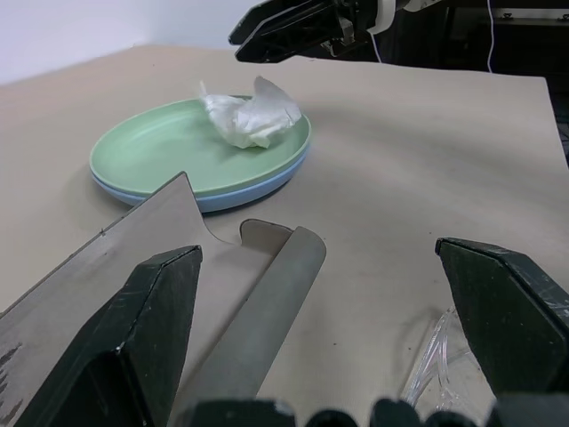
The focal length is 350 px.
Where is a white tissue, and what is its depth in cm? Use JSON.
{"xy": [247, 122], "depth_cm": 31.5}
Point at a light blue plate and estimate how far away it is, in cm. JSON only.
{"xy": [210, 204], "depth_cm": 24.0}
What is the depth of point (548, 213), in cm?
25.1
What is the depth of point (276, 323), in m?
0.165
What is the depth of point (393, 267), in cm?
21.7
